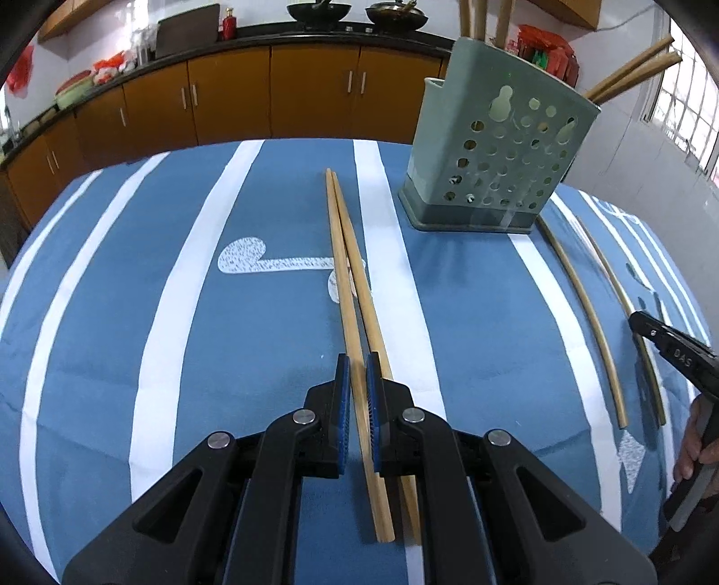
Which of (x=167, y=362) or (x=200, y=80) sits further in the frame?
(x=200, y=80)

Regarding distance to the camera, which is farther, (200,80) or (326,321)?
(200,80)

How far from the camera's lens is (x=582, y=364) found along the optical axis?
0.145 m

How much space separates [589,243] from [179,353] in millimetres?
405

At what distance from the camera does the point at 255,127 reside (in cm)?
107.2

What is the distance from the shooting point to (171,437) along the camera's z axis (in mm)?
97

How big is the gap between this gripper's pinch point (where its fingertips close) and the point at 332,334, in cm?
2.2

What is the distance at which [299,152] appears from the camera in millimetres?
262

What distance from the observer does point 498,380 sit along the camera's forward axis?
13.5 centimetres

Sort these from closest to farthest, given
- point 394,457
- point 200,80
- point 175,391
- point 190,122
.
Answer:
1. point 394,457
2. point 175,391
3. point 200,80
4. point 190,122

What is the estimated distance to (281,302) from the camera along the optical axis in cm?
15.1

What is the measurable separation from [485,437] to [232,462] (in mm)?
70

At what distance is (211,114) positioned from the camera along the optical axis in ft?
3.132

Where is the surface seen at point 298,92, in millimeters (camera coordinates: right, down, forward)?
(-266, -880, 972)

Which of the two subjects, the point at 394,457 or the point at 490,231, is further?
the point at 490,231

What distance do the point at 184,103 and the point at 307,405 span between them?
1.415 meters

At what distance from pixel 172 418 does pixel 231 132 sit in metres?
1.356

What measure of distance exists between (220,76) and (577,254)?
1352 mm

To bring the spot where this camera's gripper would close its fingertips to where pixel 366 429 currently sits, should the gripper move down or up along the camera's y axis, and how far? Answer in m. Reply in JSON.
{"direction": "down", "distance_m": 0.026}

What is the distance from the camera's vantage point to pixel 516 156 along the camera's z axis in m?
0.156

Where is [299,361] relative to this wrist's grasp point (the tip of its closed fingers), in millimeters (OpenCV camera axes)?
(-29, -1, 1)

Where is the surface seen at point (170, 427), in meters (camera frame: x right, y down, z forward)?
(-0.091, 0.065, 0.099)

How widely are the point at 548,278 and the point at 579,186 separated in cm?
193.9

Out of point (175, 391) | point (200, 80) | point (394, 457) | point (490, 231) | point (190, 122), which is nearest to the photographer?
point (394, 457)

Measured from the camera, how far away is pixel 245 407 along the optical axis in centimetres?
11.4

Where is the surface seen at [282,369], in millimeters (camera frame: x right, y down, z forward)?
(-37, 37, 128)

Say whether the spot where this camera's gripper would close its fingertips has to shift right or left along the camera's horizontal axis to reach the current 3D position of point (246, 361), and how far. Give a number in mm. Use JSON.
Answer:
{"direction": "left", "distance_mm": 55}
